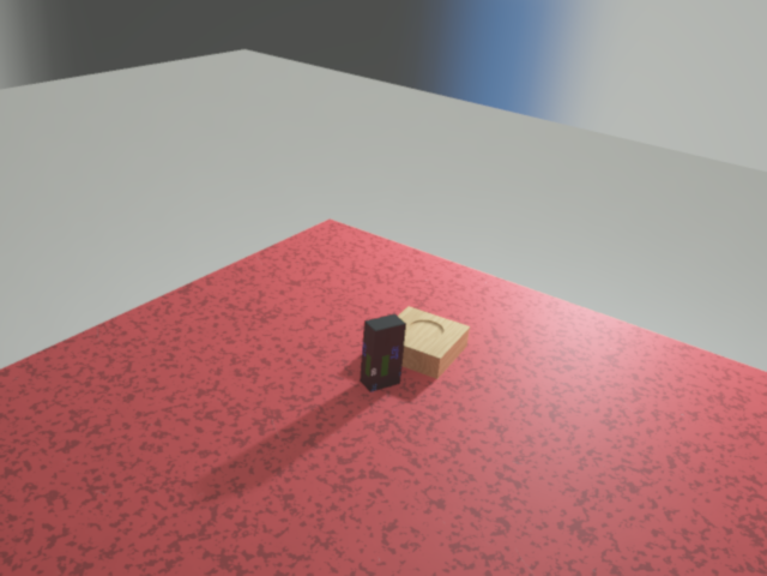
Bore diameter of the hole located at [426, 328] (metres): 0.049
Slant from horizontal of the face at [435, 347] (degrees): 0
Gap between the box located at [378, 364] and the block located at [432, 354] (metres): 0.025
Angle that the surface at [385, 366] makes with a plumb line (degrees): 0
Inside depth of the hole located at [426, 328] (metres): 0.003
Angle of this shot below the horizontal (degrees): 28
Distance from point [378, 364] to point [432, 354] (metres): 0.085
